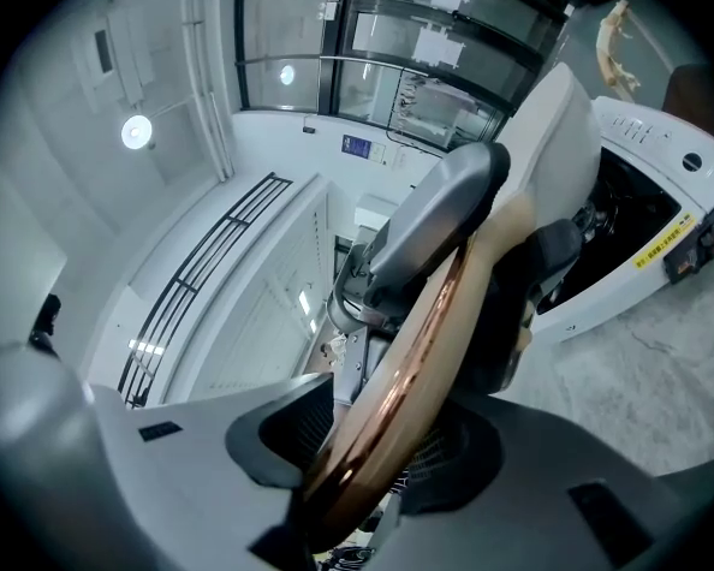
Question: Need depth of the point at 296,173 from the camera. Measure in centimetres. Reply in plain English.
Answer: In camera coordinates, the point at 296,173 has a depth of 287.6 cm.

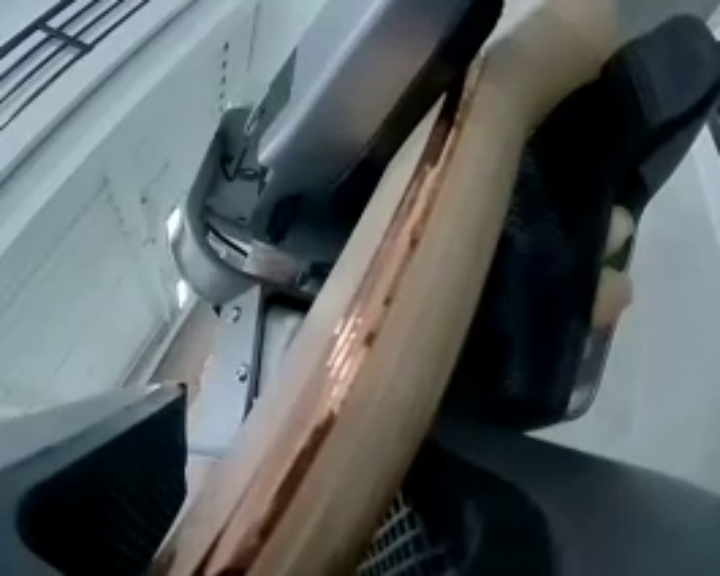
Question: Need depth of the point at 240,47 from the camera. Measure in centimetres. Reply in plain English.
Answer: In camera coordinates, the point at 240,47 has a depth of 308.4 cm.

